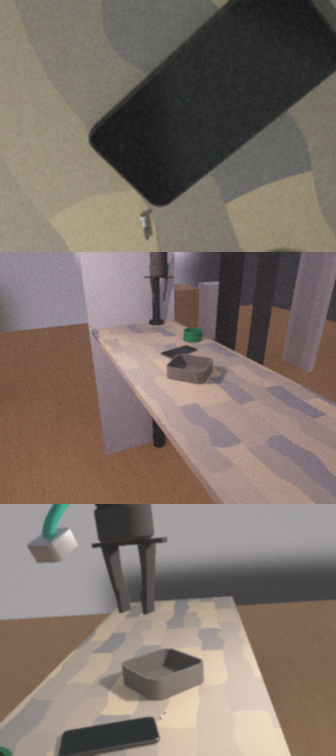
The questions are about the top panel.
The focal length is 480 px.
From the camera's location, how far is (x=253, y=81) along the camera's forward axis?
30.7 cm

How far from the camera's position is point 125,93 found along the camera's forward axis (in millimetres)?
312

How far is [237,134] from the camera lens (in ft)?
1.043

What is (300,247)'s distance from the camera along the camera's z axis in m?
0.360

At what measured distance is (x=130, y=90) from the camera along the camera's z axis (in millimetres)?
312
